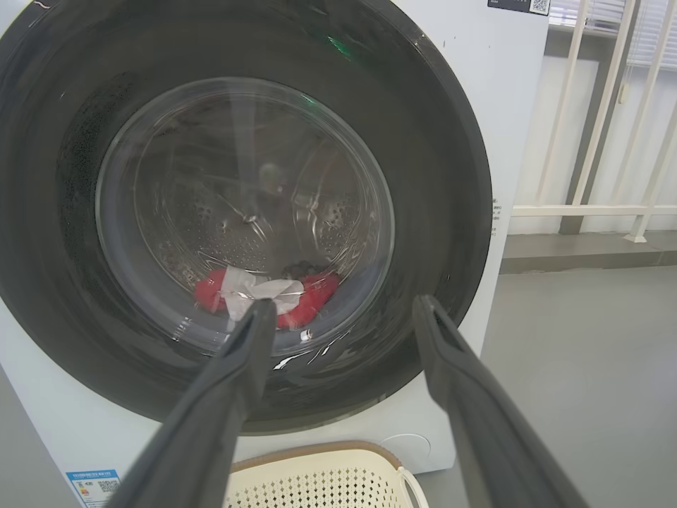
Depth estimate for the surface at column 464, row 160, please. 29.9 centimeters
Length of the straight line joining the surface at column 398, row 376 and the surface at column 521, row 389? 51.2 centimeters
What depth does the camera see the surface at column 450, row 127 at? 28.6 centimeters
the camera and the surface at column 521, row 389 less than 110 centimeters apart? yes
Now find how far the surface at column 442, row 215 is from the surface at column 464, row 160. 5.6 centimeters
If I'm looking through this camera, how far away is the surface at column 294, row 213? 42.3 centimeters
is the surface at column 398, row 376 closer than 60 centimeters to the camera yes
